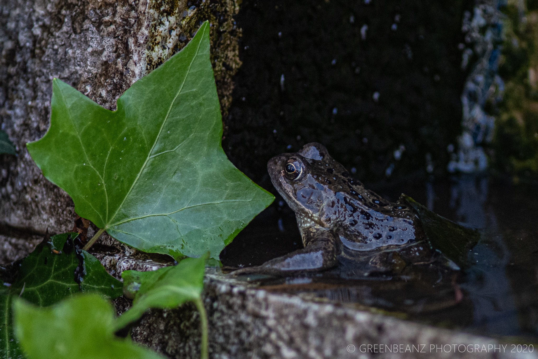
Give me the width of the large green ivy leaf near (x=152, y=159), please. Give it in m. 0.07 m.
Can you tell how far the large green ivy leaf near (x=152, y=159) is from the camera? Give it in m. 0.20 m.
